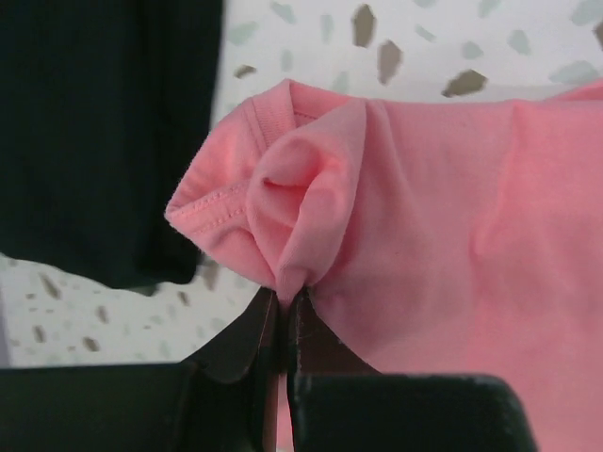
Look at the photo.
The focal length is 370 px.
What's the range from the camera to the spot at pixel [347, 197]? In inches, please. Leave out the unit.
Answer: 4.8
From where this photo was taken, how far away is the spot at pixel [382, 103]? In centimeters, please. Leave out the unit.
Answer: 16.0
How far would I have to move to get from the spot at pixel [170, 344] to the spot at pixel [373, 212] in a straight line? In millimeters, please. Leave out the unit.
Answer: 217
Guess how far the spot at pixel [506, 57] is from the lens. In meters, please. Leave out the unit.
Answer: 0.168
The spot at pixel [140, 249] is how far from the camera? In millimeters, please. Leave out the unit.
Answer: 229
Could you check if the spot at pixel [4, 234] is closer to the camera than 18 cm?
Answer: No.
